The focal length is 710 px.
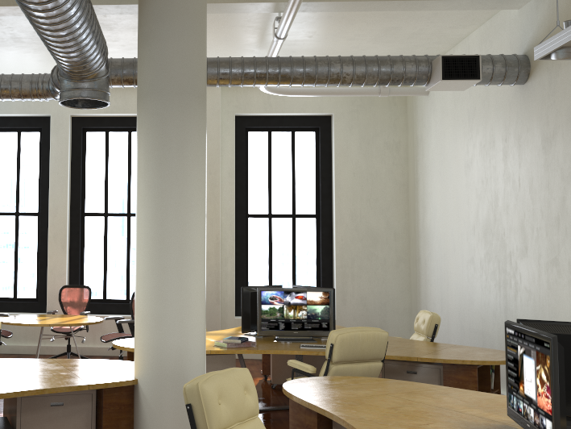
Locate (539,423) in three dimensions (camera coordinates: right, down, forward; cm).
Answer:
(112, 94, 357)

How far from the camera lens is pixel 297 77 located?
777 centimetres

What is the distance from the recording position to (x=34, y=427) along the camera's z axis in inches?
189

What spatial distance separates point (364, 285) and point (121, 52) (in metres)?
5.34

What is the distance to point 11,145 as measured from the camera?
16.8 metres

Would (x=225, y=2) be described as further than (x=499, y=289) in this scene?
No

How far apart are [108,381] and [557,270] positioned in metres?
4.66

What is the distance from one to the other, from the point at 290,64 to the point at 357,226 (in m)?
4.70

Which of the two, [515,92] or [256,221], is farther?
[256,221]

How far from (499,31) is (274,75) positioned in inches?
110

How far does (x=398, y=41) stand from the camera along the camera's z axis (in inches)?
385

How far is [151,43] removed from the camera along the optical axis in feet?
16.6

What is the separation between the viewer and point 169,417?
16.0ft

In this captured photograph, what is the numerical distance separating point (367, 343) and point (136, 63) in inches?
146

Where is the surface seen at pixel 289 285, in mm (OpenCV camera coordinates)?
(71, 1908, 19877)

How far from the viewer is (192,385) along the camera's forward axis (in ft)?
11.5

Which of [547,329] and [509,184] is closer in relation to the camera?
[547,329]

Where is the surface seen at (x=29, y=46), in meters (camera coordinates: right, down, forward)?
(-3.42, -2.28, 9.17)

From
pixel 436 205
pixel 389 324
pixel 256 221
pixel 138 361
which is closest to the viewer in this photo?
pixel 138 361

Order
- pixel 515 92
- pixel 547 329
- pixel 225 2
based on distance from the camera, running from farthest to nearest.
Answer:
1. pixel 515 92
2. pixel 225 2
3. pixel 547 329

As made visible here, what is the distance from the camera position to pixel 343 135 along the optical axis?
39.4 feet

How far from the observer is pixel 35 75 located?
8037mm

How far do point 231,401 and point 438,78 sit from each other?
5016mm
